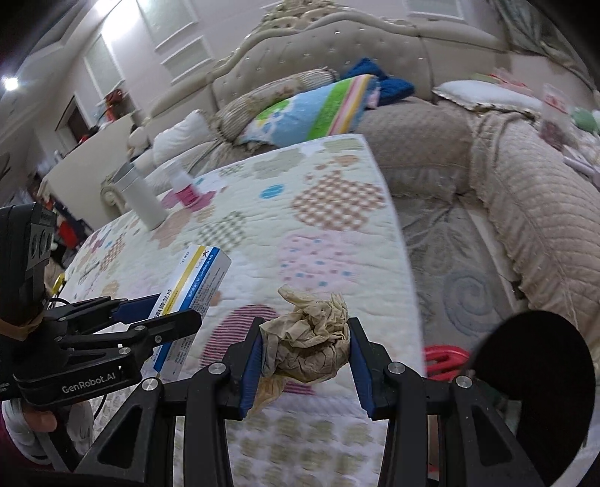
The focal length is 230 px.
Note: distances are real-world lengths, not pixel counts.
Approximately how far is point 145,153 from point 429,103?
7.464 feet

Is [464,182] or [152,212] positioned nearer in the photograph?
[152,212]

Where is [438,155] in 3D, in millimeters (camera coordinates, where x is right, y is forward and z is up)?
(592, 792, 481)

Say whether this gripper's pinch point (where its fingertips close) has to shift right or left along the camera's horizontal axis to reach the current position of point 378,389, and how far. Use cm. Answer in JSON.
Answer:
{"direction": "right", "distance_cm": 2.5}

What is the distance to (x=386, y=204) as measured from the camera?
28.0cm

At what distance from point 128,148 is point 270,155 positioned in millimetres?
2048

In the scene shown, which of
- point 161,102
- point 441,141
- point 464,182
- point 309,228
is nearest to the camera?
point 309,228

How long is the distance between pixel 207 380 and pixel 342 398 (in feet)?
0.397

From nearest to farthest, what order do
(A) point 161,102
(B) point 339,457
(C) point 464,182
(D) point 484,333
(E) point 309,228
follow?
(B) point 339,457, (E) point 309,228, (D) point 484,333, (C) point 464,182, (A) point 161,102

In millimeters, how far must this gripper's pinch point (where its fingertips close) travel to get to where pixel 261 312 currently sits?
106

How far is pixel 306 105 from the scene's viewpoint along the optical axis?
818 millimetres

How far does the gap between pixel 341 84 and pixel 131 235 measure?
102.8cm

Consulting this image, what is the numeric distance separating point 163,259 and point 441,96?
5.356 ft

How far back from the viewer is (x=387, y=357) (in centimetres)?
8.3

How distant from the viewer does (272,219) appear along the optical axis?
32.1 centimetres

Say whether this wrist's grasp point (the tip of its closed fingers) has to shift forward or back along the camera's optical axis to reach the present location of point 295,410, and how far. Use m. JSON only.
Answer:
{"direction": "forward", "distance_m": 0.027}

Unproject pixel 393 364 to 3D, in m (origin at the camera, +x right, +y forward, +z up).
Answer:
(0.034, 0.076, -0.037)

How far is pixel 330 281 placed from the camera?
0.227 m

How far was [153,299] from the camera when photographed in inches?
6.50

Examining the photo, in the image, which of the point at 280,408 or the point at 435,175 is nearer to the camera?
the point at 280,408

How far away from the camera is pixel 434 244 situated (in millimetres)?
801

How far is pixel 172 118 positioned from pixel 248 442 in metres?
2.196

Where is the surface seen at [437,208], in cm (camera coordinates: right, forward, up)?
(62.0, 90.4, 26.5)

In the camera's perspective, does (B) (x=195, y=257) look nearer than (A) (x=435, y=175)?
Yes

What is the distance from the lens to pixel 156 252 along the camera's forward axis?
381 mm

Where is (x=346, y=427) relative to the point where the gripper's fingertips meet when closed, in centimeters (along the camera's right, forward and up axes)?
(3.1, 0.7, -8.1)

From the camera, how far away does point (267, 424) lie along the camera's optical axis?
0.501ft
